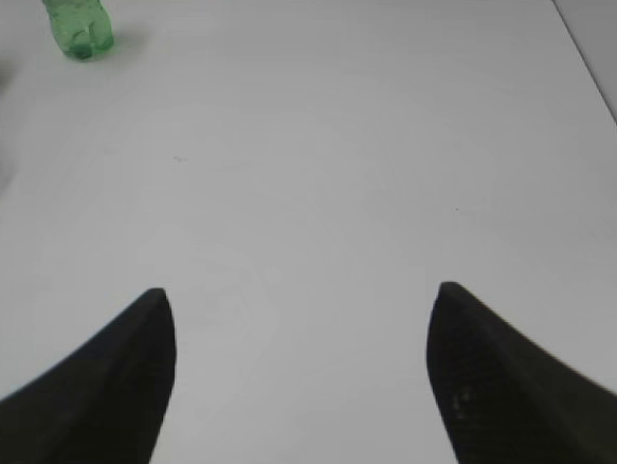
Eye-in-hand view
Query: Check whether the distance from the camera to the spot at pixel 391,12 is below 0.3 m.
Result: No
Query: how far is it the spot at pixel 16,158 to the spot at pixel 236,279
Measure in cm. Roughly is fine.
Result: 24 cm
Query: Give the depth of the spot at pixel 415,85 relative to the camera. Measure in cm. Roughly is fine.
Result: 52 cm
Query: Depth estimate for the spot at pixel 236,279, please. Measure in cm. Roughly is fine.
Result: 39 cm
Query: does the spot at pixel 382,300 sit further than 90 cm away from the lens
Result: No
